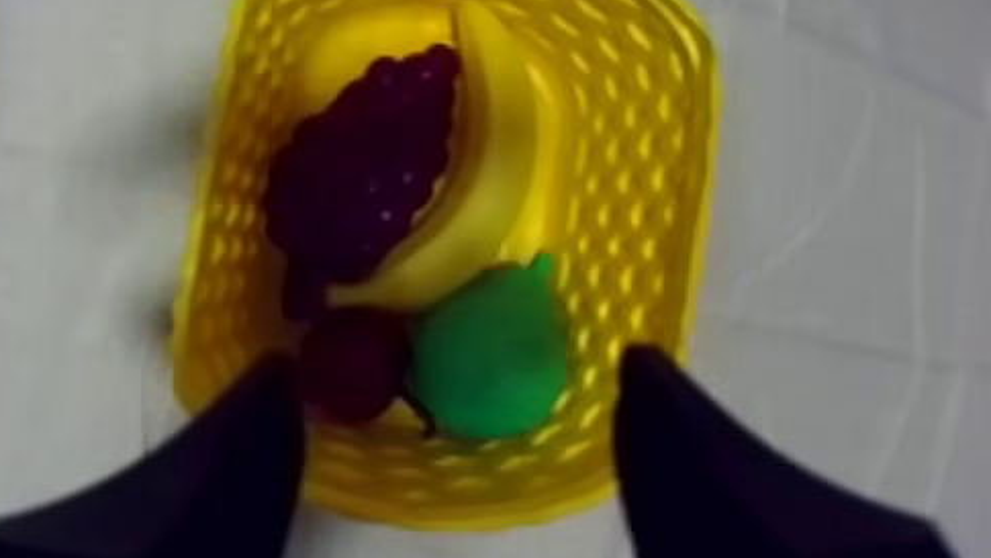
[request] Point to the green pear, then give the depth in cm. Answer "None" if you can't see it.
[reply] [487, 356], 30.2 cm
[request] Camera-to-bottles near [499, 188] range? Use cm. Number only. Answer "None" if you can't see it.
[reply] None
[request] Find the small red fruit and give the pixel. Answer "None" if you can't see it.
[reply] [352, 358]
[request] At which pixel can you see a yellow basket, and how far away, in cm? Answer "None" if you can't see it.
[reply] [675, 119], 30.8 cm
